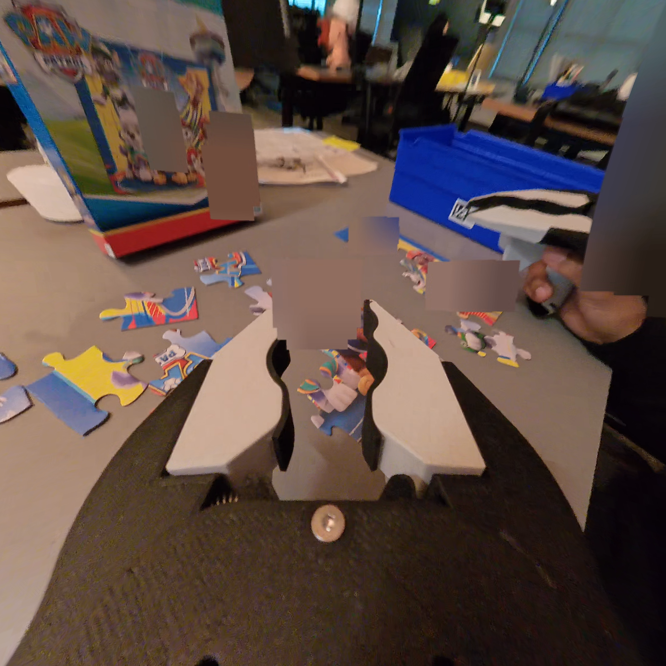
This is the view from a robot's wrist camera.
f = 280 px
est. distance pixel (59, 187) to pixel (160, 309) (m) ... 0.271
pixel (547, 358) distance to camera (m) ... 0.281
pixel (160, 309) observed depth (m) ... 0.245
true distance pixel (528, 205) to pixel (538, 38) (m) ... 7.391
